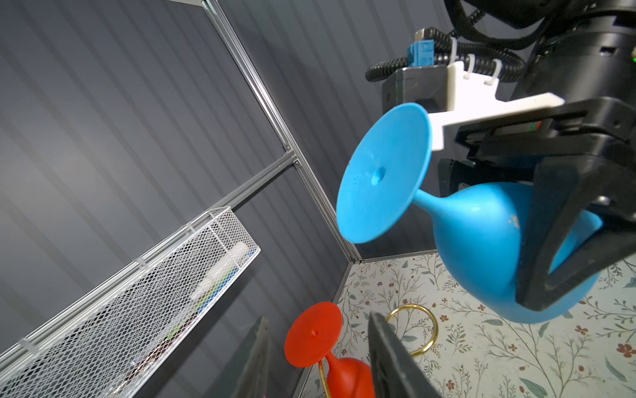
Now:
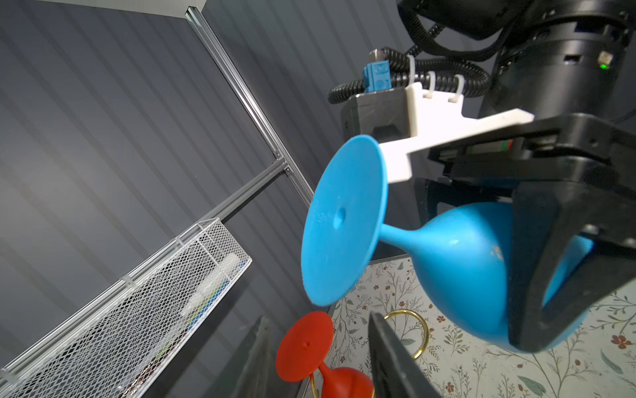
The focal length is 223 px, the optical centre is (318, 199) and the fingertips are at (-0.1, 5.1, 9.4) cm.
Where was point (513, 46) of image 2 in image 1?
[551, 37]
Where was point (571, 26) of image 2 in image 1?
[610, 19]
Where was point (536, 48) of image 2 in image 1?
[574, 39]
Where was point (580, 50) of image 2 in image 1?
[616, 43]
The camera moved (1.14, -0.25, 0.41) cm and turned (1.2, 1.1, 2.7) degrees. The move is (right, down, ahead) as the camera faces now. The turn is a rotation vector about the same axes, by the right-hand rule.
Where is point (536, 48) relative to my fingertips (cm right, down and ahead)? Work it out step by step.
Same point in image 1: (574, 39)
Lens distortion: small, but non-square pixels can throw off triangulation
Depth by eye ~ 12.1 cm
Right of the camera ~ 11.9 cm
Down from the camera ~ -7.6 cm
From the fingertips = (right, down, depth) - fingertips = (11.9, -7.6, 12.1) - (-0.1, 5.1, 9.4) = (12.0, -12.7, 2.7) cm
Would closing now pinch that exact spot? no
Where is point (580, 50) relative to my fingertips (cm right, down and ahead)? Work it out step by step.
Same point in image 1: (616, 43)
Lens distortion: small
With the camera's turn undone = (616, 43) rotated by (-1.2, -1.1, -2.7) degrees = (593, 40)
Shift in x = 593 - 580 = 13 px
Pixels from centre = 593 - 318 = 275 px
Depth = (focal length * move right - pixels from centre * move ahead) / shift = (223 * 1.14 - 275 * 0.41) / 13 = (254.22 - 112.75) / 13 = 141.47 / 13 = 10.9 cm
Right of the camera ~ 12.8 cm
Down from the camera ~ -6.9 cm
From the fingertips = (right, down, depth) - fingertips = (12.8, -6.9, 10.9) - (-0.1, 5.1, 9.4) = (12.9, -12.0, 1.5) cm
Would closing now pinch that exact spot? no
